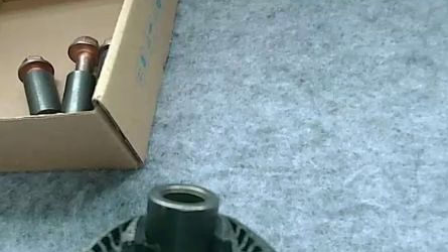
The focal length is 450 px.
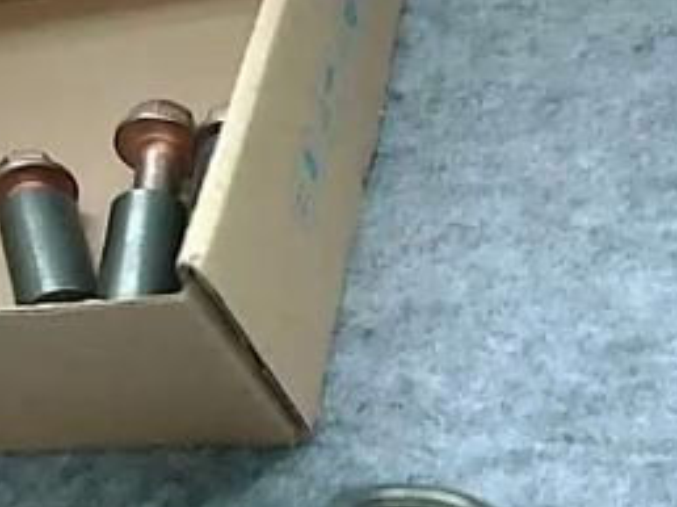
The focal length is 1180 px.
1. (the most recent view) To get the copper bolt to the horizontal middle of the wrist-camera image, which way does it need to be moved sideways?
Right.
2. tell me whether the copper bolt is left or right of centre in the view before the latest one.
Left.
